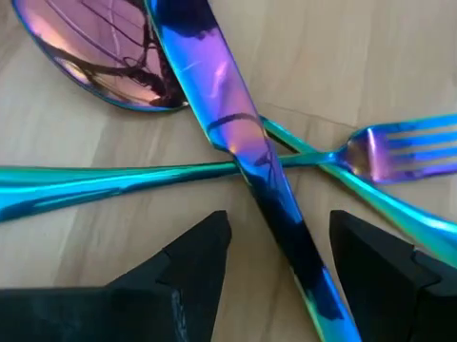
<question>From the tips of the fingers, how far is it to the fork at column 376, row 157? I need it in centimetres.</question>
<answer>4.4 cm.</answer>
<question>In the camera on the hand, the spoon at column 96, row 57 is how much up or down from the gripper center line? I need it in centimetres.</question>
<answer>Up by 5.7 cm.</answer>
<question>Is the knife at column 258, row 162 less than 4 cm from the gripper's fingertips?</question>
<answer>Yep.</answer>
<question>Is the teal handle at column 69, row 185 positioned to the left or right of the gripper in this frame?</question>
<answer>Left.</answer>
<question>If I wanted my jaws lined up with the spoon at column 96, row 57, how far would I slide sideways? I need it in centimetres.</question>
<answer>Left by 5.8 cm.</answer>
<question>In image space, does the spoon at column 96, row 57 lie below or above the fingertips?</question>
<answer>Above.</answer>
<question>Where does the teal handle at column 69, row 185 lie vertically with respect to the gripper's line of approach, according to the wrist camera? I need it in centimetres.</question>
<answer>Up by 2.0 cm.</answer>
